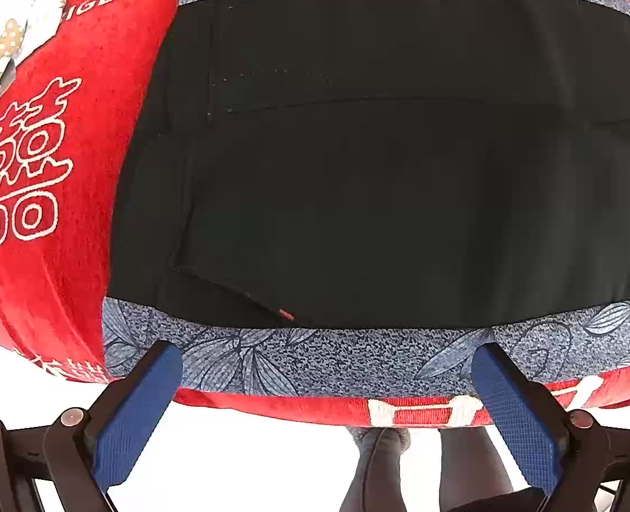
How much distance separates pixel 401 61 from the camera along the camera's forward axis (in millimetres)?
176

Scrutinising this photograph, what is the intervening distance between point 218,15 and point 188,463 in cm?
91.9

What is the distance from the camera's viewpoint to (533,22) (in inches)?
6.51

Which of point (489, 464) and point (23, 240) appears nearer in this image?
point (23, 240)

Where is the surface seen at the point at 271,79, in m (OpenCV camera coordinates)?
(-0.026, -0.104, 0.188)

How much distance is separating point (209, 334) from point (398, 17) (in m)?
0.220

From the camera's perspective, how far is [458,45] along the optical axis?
0.171 metres

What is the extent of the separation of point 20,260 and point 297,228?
218mm

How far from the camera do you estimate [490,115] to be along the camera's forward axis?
168mm

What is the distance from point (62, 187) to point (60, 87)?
10.8cm

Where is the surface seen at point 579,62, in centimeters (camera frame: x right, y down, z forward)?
(18.2, -13.3, 16.3)

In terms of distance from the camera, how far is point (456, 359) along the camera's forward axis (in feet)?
0.584

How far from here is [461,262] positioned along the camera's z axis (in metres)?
0.172

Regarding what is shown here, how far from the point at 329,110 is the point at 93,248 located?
0.177 m

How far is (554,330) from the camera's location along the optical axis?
0.175 metres

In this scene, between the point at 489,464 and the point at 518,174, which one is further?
the point at 489,464

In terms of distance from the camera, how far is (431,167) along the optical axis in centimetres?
17.2

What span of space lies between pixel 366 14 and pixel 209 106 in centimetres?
11.4

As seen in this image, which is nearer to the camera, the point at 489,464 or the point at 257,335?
the point at 257,335

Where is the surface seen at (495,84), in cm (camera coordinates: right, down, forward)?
(10.5, -10.0, 16.8)

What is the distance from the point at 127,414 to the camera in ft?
0.246
